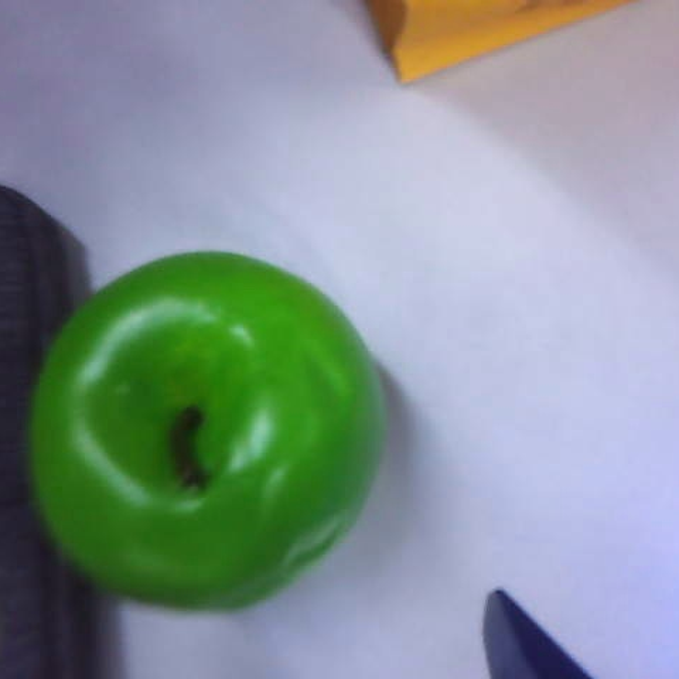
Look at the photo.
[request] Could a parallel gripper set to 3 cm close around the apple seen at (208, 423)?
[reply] No.
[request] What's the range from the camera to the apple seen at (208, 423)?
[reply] 12.4 cm.
